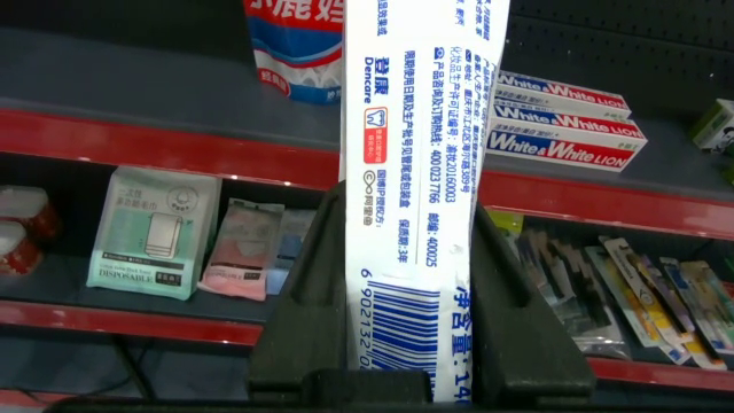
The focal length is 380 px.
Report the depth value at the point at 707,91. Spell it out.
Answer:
Five hundred eighty-eight millimetres.
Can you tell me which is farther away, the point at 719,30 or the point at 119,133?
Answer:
The point at 719,30.
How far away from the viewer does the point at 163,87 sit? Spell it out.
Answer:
Three hundred ninety-three millimetres.
